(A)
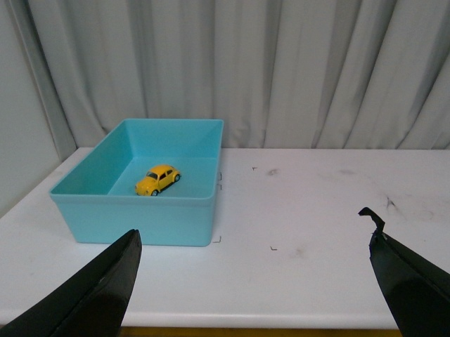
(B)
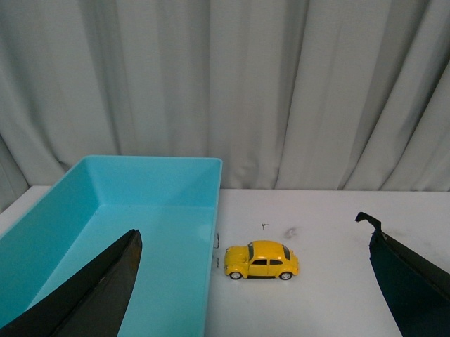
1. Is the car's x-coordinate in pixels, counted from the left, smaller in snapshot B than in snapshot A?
no
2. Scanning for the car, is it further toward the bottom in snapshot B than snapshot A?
yes
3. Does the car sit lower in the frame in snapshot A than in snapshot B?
no
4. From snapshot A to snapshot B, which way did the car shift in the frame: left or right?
right
